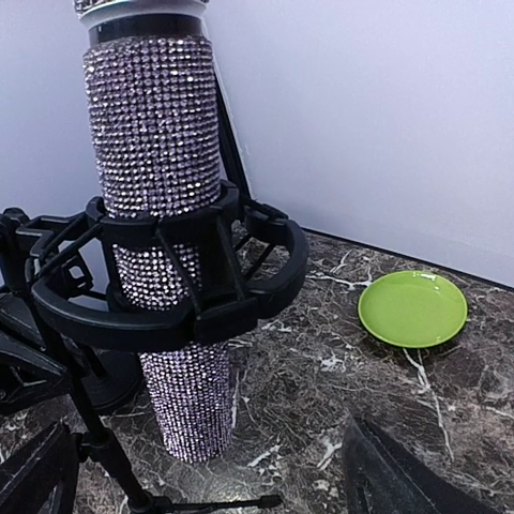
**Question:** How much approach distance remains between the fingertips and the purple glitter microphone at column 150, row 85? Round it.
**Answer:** 4 centimetres

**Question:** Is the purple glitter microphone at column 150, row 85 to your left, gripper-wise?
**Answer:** yes

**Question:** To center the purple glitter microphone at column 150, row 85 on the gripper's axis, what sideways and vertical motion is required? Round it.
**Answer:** 2 centimetres left, 9 centimetres up

